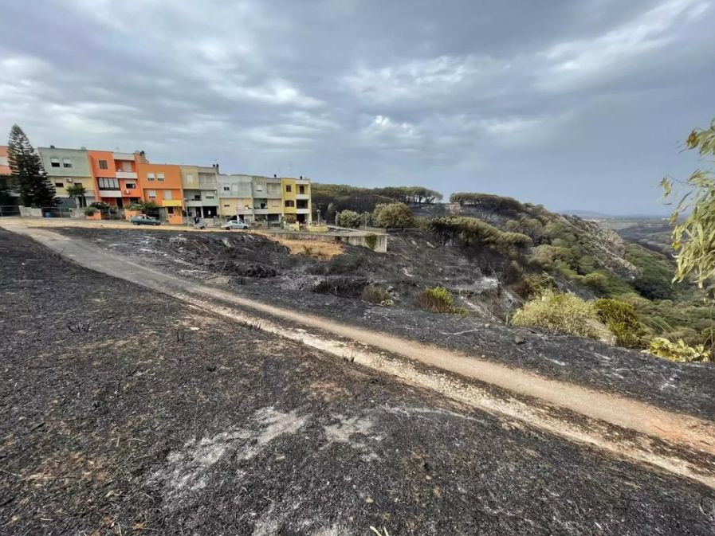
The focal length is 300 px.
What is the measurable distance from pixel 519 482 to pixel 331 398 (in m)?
2.24

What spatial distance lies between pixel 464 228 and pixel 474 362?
4932 cm

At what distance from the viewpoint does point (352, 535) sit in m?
2.13

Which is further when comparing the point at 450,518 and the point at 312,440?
the point at 312,440

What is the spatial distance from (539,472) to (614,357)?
5.16 meters

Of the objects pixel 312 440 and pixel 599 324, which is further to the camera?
pixel 599 324

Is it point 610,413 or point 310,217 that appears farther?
point 310,217

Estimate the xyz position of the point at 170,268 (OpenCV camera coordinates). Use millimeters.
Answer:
(-8591, 11, 13910)

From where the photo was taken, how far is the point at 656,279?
53.8m

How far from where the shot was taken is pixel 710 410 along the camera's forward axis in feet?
16.0

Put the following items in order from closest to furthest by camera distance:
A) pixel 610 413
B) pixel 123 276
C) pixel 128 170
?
pixel 610 413
pixel 123 276
pixel 128 170

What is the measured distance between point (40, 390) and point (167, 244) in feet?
61.8

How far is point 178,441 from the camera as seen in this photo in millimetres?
3053

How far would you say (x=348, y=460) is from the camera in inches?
114

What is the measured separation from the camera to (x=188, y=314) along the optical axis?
24.3 feet

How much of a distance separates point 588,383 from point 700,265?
342cm

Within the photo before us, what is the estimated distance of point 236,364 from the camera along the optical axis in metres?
4.89

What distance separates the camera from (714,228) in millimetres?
2957

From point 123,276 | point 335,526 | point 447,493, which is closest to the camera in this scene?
point 335,526

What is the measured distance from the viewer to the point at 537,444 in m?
3.64

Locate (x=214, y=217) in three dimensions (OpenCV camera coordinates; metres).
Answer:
(-21.59, -7.58, 45.90)

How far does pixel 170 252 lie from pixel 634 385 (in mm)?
20449

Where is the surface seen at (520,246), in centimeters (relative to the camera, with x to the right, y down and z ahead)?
(2882, -376, 5344)
